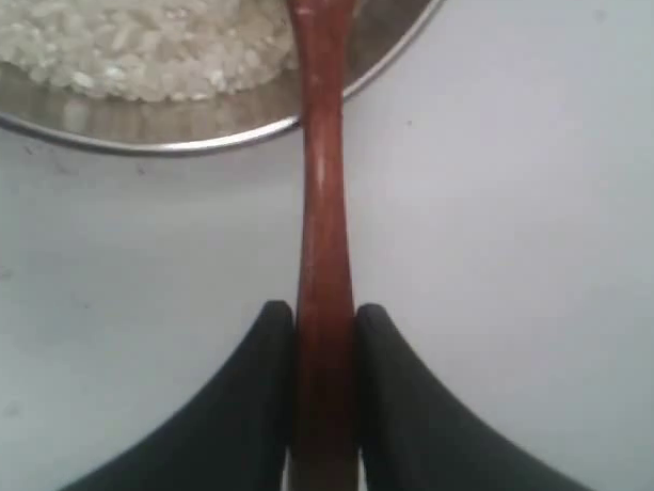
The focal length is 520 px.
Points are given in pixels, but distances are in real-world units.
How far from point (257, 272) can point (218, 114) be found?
9.9 cm

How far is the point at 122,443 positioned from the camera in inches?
8.80

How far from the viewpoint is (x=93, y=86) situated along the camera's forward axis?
0.377 feet

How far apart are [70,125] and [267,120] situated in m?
0.041

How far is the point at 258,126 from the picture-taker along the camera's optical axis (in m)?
0.118

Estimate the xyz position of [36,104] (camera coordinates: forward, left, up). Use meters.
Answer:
(0.105, 0.058, 0.028)

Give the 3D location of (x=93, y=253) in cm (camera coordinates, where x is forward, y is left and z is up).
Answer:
(18.4, 8.1, -0.3)

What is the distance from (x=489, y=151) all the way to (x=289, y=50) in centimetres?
12.7

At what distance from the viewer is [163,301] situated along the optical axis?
20.2cm

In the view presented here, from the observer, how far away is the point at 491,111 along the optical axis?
21.8 cm

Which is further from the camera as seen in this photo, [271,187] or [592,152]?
[592,152]

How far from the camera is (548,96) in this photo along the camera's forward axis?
22.6 cm

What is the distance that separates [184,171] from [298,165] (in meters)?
0.042

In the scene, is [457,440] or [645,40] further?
[645,40]

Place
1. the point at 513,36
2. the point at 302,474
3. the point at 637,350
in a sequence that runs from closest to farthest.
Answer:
the point at 302,474, the point at 513,36, the point at 637,350

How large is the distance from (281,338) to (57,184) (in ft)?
0.362

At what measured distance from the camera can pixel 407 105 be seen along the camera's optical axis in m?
0.203

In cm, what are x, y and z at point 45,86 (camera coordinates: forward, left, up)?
(11.0, 5.9, 3.3)

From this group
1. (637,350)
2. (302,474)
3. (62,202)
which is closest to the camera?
(302,474)

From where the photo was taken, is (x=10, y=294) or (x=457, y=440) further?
(x=10, y=294)

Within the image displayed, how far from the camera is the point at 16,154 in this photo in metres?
0.162

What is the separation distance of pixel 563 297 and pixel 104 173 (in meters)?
0.236

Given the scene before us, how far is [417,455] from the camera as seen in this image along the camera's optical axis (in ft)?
0.223
